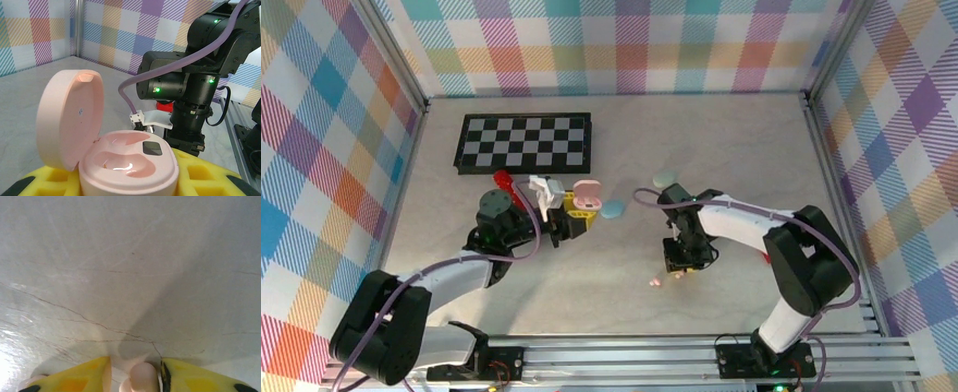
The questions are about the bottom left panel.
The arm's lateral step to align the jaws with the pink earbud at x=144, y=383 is 0.4 centimetres right.
